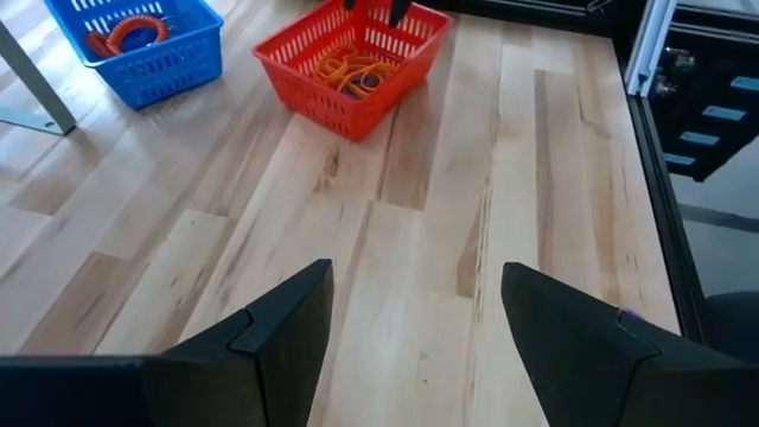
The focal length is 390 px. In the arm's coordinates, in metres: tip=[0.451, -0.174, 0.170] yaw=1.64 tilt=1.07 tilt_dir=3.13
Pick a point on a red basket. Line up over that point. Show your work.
Red basket: pixel (299, 40)
Going straight down, the gripper lands at: (365, 416)
Error right in the picture: about -0.077 m
Error up in the picture: about 0.294 m
Picture right, in the arm's axes = (cos(yaw), sin(yaw)) = (cos(1.64), sin(1.64)) = (-0.069, 0.998)
Picture up, in the arm's axes = (-sin(yaw), cos(yaw)) = (-0.998, -0.069)
Move = error right * picture right + error up * picture up = -0.077 * (-0.069, 0.998) + 0.294 * (-0.998, -0.069) = (-0.288, -0.097) m
New position = tip + move = (0.451, -0.174) + (-0.288, -0.097) = (0.163, -0.271) m
Length of the move = sqrt((-0.288)^2 + (-0.097)^2) = 0.304 m
Lined up before moving (within 0.02 m)? 0.304 >= 0.02, so no
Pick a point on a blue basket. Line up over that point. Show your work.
Blue basket: pixel (167, 67)
Going straight down, the gripper lands at: (365, 416)
Error right in the picture: about -0.187 m
Error up in the picture: about 0.261 m
Picture right, in the arm's axes = (cos(yaw), sin(yaw)) = (cos(1.64), sin(1.64)) = (-0.069, 0.998)
Picture up, in the arm's axes = (-sin(yaw), cos(yaw)) = (-0.998, -0.069)
Move = error right * picture right + error up * picture up = -0.187 * (-0.069, 0.998) + 0.261 * (-0.998, -0.069) = (-0.248, -0.205) m
New position = tip + move = (0.451, -0.174) + (-0.248, -0.205) = (0.203, -0.379) m
Length of the move = sqrt((-0.248)^2 + (-0.205)^2) = 0.322 m
Lined up before moving (within 0.02 m)? 0.322 >= 0.02, so no
